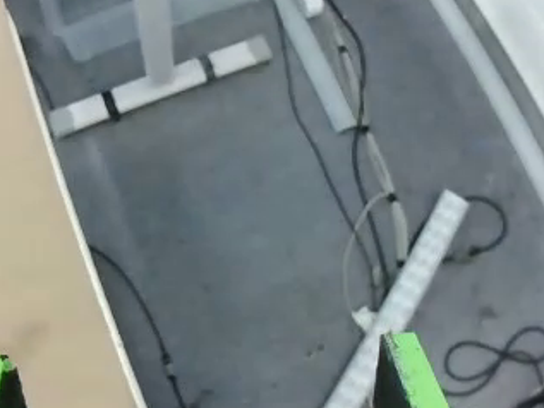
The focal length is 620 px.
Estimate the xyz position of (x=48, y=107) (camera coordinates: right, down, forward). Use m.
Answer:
(-0.507, -0.226, 1.354)

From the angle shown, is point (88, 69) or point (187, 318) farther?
point (88, 69)

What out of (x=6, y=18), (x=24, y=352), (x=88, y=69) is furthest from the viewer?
(x=88, y=69)

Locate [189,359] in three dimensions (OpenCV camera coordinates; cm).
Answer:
(-16.5, 31.5, 123.0)

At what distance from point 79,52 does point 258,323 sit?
0.74 meters

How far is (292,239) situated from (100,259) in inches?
16.04

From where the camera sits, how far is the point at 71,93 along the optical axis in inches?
54.00

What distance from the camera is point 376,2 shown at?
1512mm

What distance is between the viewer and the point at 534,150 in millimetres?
1450

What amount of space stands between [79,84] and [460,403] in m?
1.11

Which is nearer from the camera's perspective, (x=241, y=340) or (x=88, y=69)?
(x=241, y=340)

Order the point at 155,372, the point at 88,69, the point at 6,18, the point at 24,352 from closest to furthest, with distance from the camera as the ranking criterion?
the point at 24,352, the point at 6,18, the point at 155,372, the point at 88,69

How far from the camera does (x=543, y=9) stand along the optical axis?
49.29 inches

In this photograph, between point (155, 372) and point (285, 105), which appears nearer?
point (155, 372)

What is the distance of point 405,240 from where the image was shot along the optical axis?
1.34m

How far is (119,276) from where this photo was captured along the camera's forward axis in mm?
1261

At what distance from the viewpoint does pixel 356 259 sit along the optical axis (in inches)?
51.95

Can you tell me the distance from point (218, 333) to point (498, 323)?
0.62 metres

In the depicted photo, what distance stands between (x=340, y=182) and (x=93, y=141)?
0.55 metres

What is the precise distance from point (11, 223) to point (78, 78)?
1.11 m

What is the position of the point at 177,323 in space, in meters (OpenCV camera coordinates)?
(-0.191, 0.244, 1.247)

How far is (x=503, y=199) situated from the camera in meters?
1.41

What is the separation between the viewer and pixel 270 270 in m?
1.29
